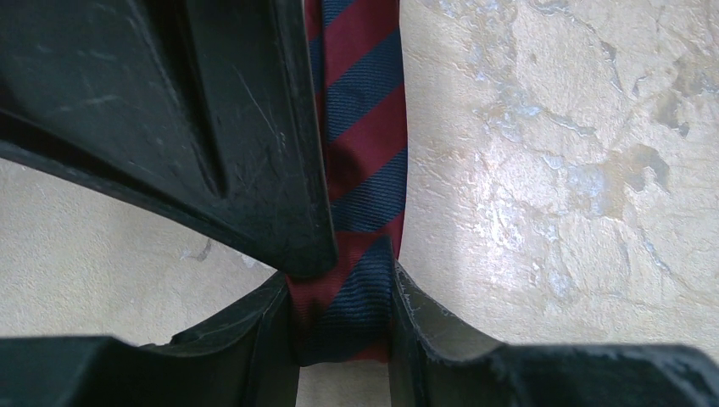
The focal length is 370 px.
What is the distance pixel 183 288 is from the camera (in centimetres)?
15.4

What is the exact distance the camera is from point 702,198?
16.1 centimetres

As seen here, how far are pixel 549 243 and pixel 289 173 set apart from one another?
0.126 m

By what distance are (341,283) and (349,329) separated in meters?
0.015

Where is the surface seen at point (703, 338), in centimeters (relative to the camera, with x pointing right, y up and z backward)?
(14.1, -5.6, -15.1)

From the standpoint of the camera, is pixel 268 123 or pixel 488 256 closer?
pixel 268 123

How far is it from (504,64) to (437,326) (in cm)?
14.0

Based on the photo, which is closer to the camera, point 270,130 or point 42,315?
point 270,130

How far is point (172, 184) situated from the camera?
3.01 inches

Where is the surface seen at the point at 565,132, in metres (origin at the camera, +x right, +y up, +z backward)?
(0.092, 0.033, -0.166)

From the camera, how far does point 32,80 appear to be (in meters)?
0.062

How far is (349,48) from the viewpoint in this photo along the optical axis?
0.519 feet

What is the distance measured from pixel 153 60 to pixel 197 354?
1.93 inches

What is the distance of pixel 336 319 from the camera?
0.379 ft

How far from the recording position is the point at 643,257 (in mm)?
157

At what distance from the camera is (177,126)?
70mm

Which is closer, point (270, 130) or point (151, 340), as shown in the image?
point (270, 130)

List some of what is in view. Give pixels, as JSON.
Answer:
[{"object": "tie", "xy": [365, 153]}]
